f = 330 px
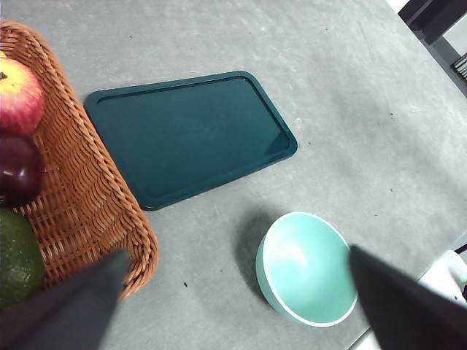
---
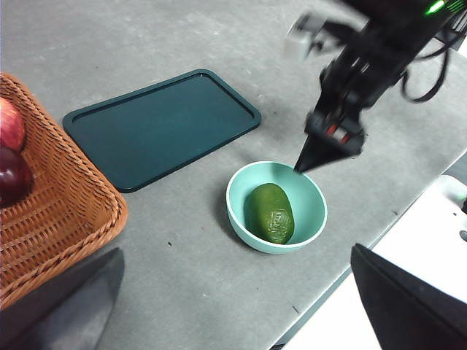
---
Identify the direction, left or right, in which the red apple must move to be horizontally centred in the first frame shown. Right
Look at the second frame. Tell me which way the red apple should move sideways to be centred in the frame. Right
